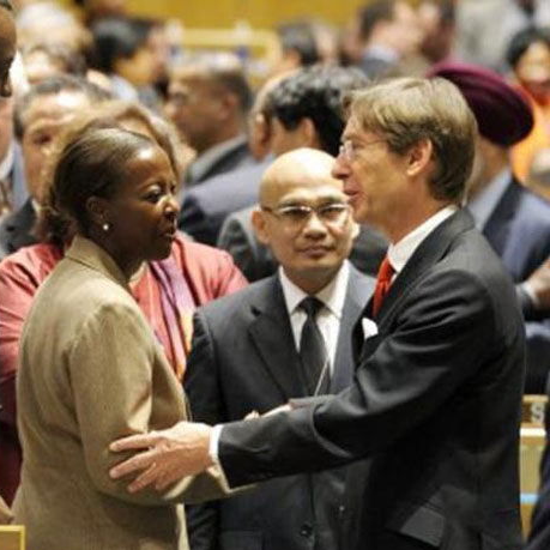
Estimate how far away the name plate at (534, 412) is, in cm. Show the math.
Edge pixels: (534, 394), (534, 427)
True span ≈ 9.5 cm
Apparent span = 427 − 394 = 33 px
Focal length ≈ 4580 px
Depth = focal length × true span ÷ apparent span = 4580 × 9.5 ÷ 33 = 1318.5 cm
